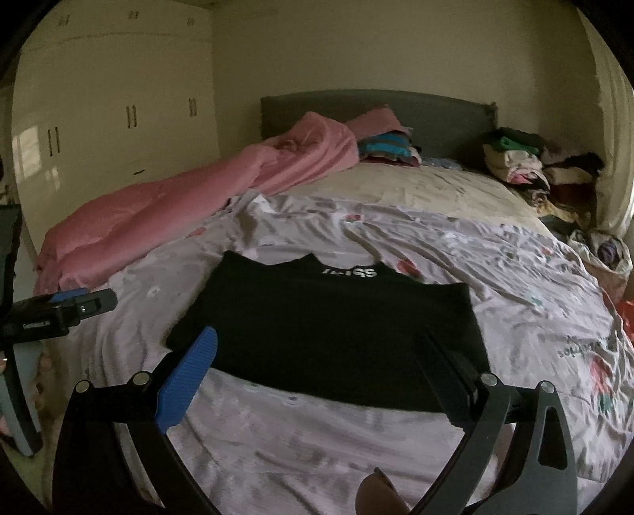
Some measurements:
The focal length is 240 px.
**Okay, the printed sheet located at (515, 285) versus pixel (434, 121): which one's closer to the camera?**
the printed sheet located at (515, 285)

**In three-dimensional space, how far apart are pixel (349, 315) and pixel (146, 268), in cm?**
about 47 cm

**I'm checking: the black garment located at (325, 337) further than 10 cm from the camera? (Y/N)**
Y

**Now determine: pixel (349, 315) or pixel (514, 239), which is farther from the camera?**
pixel (514, 239)

